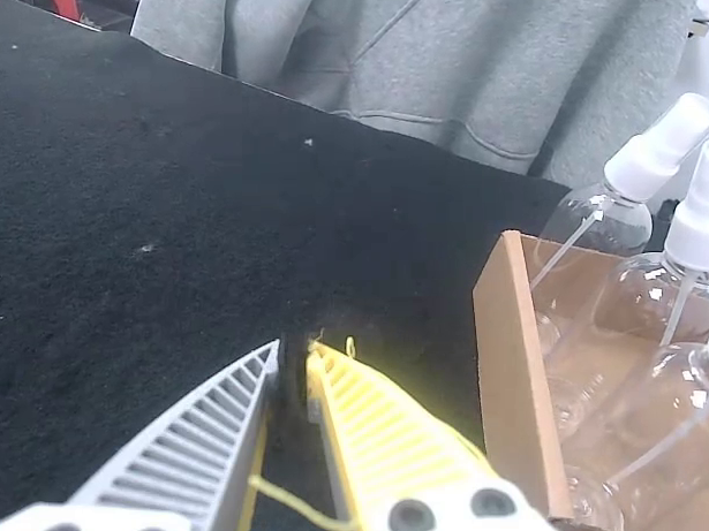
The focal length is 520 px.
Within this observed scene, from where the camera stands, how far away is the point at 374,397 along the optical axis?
11.1 centimetres

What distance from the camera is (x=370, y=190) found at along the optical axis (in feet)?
1.212

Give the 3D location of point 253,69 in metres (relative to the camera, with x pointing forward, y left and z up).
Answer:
(0.561, 0.110, 0.212)

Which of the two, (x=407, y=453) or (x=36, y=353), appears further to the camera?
(x=36, y=353)

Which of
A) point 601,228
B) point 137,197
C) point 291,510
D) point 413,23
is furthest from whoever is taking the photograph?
point 413,23

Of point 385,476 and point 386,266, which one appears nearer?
point 385,476

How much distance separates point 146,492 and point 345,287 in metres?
0.215

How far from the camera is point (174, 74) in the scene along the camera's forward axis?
426mm

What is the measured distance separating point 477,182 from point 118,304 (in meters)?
0.276

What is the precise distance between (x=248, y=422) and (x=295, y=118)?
0.350 m

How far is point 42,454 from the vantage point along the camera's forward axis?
0.641 feet

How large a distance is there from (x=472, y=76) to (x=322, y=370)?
0.475 meters

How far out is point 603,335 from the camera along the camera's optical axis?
0.273m

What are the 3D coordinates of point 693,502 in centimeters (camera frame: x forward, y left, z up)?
(24.9, -15.8, -11.1)

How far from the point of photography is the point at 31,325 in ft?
0.764

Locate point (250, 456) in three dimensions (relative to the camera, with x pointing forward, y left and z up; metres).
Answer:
(0.104, 0.020, -0.038)

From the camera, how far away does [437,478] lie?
0.285ft

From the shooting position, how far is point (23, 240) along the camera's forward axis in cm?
26.7

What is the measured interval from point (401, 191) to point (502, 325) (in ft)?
0.497

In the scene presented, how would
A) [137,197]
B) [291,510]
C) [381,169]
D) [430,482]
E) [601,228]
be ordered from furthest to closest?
[381,169], [137,197], [601,228], [291,510], [430,482]

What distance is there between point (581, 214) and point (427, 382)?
0.362ft

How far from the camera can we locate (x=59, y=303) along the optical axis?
9.63 inches

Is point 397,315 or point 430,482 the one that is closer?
point 430,482
